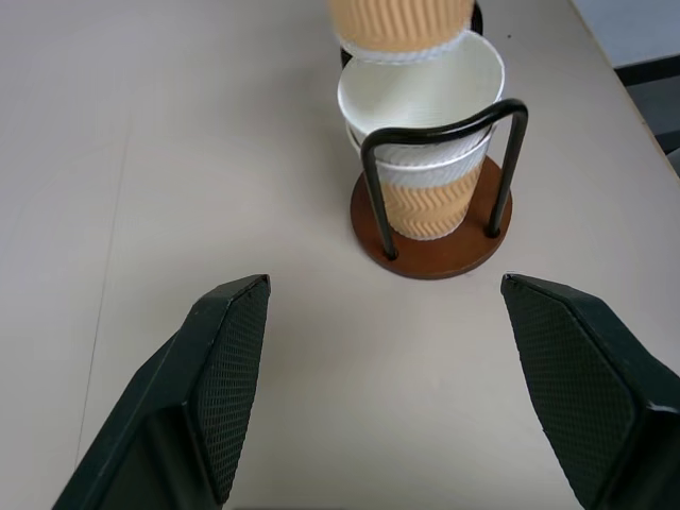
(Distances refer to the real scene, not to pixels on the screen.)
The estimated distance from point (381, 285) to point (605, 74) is 22.5cm.
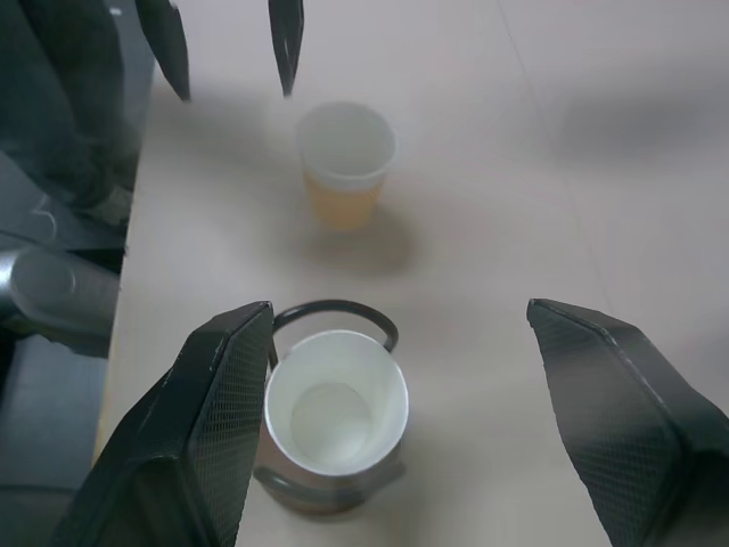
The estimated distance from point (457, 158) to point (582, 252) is 13.8cm.
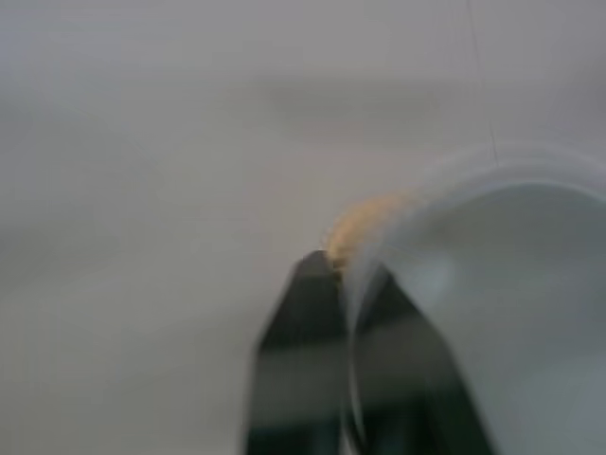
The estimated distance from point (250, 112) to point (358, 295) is 9.7cm.
